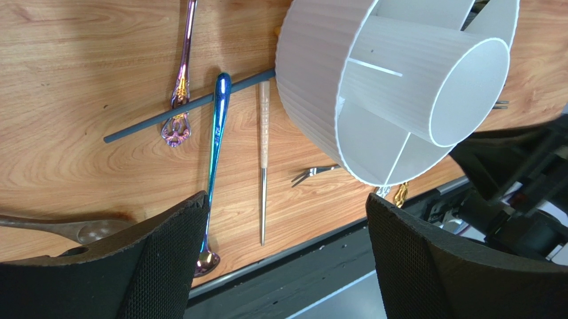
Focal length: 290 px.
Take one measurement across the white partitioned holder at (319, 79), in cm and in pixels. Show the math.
Actual size ≈ 13.8 cm
Edge pixels: (279, 94), (499, 94)
Apparent size = 499 − 279 = 220 px
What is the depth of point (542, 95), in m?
0.48
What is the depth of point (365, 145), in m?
0.22
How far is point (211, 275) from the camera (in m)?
0.31
